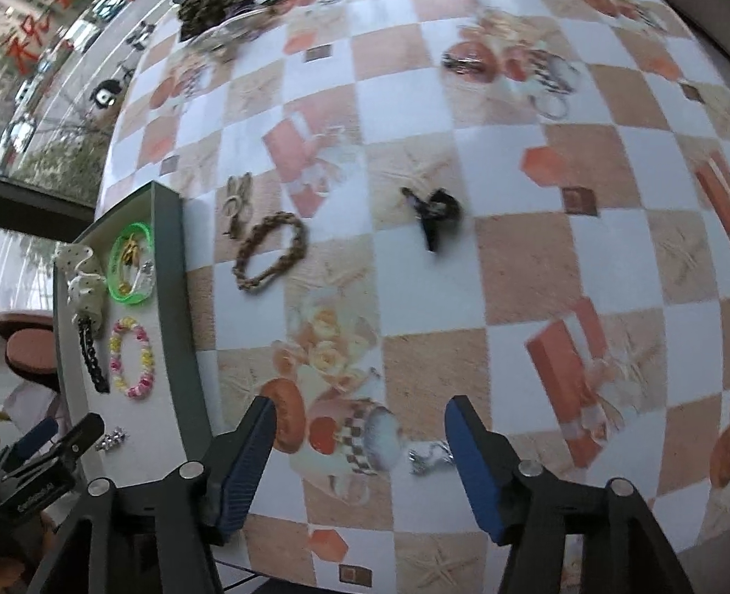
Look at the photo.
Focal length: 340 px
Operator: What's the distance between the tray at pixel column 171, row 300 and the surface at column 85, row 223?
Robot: 0.668 metres
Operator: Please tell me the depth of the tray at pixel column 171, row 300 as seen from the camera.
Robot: It's roughly 0.228 metres from the lens.
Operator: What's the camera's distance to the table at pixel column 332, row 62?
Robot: Close to 0.242 metres.
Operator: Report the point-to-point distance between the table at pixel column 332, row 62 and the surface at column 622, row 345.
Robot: About 0.308 metres, straight-line.
